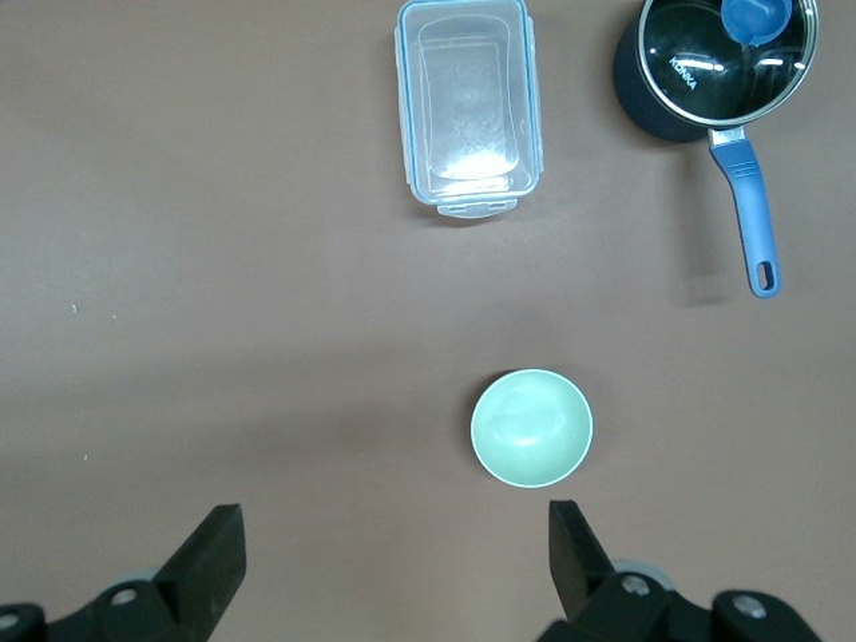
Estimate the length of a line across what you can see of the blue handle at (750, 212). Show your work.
True size ≈ 16.1 cm
Edge pixels: (730, 142), (774, 295)
Apparent size = √((774 - 730)² + (295 - 142)²) = 159 px
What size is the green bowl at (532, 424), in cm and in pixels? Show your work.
True size ≈ 13.7 cm
Edge pixels: (489, 471), (574, 386)
Apparent size = √((574 - 489)² + (471 - 386)²) = 120 px
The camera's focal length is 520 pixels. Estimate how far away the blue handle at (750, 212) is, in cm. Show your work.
Depth = focal length · true size / apparent size = 520 · 16.1 / 159 = 52.7 cm
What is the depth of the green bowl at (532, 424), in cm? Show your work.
Depth = focal length · true size / apparent size = 520 · 13.7 / 120 = 59.4 cm
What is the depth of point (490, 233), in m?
0.599
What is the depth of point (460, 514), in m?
0.634
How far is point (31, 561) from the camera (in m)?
0.643
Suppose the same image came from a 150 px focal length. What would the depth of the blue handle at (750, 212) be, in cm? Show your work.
Depth = focal length · true size / apparent size = 150 · 16.1 / 159 = 15.2 cm
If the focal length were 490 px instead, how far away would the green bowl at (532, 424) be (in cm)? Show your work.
Depth = focal length · true size / apparent size = 490 · 13.7 / 120 = 55.9 cm
